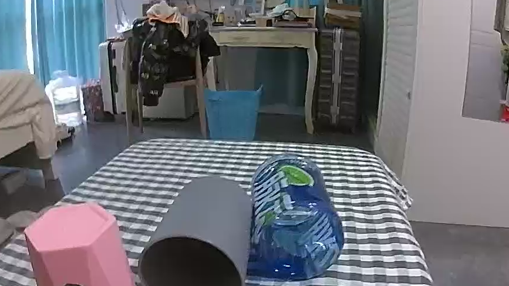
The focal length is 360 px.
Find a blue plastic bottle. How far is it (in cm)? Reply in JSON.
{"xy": [296, 239], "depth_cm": 25.7}
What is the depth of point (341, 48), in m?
2.12
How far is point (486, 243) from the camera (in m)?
1.14
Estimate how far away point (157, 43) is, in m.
1.67
